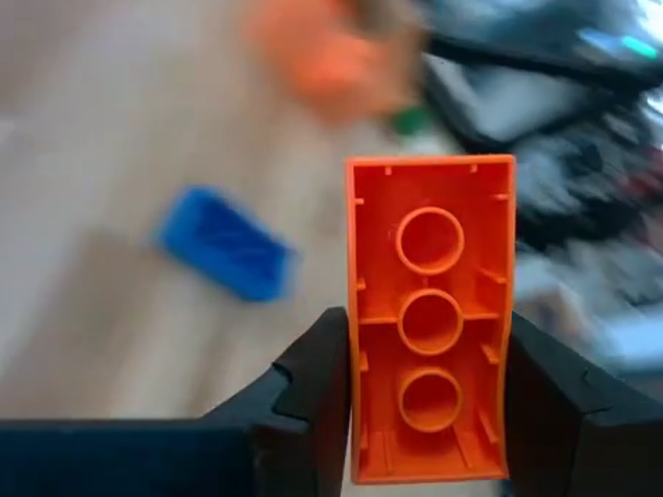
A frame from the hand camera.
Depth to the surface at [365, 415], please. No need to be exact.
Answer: 10 cm
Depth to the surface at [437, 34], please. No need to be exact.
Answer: 52 cm
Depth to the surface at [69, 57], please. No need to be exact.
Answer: 23 cm
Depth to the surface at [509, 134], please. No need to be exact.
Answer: 63 cm
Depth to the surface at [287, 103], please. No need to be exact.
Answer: 35 cm
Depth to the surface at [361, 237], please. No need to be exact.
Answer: 9 cm
